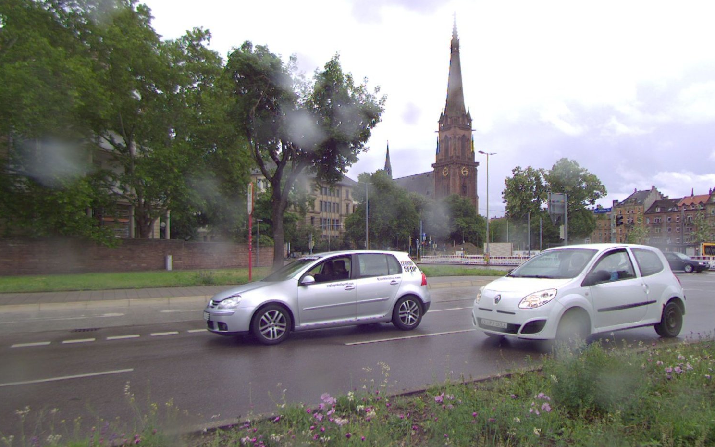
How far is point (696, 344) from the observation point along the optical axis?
5.63 metres

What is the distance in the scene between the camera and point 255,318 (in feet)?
25.0

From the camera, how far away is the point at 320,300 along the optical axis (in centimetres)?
789

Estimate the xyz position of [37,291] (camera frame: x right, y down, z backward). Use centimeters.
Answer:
(-933, 191, -1401)

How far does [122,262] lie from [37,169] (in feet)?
26.5

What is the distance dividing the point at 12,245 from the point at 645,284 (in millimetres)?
32451

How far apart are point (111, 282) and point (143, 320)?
248 inches

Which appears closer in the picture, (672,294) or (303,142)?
(672,294)

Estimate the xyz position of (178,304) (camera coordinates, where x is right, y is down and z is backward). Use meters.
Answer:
(-5.08, 2.20, -13.53)

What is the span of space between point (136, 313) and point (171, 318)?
3.72ft

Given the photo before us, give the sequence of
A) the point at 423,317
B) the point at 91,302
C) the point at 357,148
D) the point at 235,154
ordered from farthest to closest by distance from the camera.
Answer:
the point at 235,154 > the point at 357,148 > the point at 91,302 > the point at 423,317

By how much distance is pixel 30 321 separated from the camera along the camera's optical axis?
1014cm

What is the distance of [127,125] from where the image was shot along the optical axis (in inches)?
1556

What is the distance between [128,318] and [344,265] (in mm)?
5156

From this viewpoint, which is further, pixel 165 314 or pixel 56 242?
pixel 56 242

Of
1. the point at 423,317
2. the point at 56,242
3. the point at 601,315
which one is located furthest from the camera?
the point at 56,242

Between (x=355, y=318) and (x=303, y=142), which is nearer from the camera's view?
(x=355, y=318)

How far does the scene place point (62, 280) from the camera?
15.9 m

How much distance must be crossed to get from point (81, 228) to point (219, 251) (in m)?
14.1

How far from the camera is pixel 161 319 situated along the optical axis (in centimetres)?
1041

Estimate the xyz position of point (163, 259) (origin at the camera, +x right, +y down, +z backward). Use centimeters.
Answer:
(-1515, 274, -3727)

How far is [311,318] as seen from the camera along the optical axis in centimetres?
769

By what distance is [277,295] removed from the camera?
7.63 m
